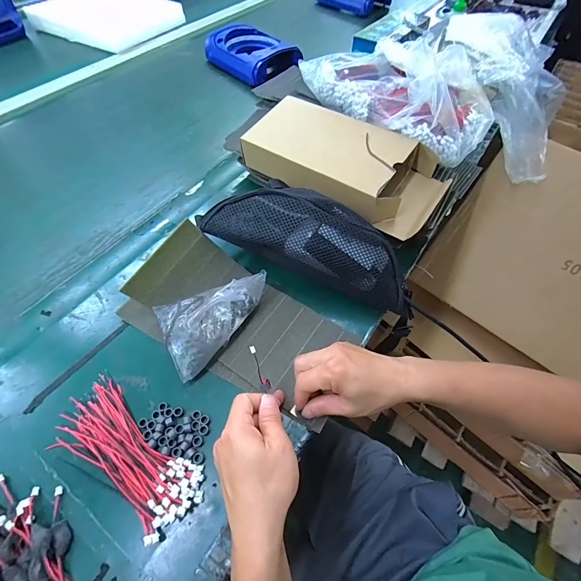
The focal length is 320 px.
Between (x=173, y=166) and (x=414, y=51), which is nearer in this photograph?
(x=414, y=51)

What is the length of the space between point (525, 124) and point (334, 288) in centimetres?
55.8

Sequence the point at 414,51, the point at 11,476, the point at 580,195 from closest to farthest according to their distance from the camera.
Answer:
1. the point at 11,476
2. the point at 414,51
3. the point at 580,195

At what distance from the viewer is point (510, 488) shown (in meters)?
0.741

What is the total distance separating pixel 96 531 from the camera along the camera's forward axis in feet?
0.983

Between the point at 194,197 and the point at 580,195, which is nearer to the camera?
the point at 194,197

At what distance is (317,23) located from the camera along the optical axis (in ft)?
3.444

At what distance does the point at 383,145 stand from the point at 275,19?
90.3 centimetres

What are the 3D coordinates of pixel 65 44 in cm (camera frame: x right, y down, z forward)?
(-60.0, -65.6, 86.4)

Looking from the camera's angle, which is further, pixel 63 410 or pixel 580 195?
pixel 580 195

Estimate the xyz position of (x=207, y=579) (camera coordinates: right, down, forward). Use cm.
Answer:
(-7.2, 25.0, 28.0)

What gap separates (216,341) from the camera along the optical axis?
37.4 cm

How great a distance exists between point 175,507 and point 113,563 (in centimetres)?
6.7

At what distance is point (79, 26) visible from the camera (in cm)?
86.3

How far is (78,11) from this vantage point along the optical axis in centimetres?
88.8

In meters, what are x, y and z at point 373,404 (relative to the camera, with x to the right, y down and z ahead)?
(0.080, 0.110, 0.312)

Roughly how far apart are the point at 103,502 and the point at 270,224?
0.350 m

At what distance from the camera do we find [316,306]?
1.504 feet

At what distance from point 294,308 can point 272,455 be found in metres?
0.195

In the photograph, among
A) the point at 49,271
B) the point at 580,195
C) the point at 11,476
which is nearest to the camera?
the point at 11,476

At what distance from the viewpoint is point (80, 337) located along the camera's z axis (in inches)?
15.98

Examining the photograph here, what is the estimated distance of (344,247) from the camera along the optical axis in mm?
414

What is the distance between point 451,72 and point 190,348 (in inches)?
19.93
